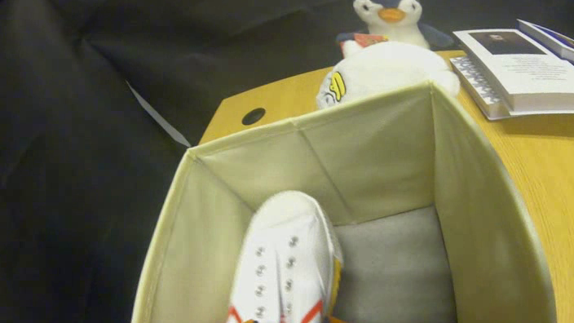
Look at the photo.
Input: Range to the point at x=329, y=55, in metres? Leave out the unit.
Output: 0.649
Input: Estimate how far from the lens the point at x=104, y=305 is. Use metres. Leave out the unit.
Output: 0.544
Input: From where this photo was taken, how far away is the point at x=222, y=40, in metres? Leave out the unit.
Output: 0.646
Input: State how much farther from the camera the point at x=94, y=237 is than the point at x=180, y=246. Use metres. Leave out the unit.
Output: 0.425
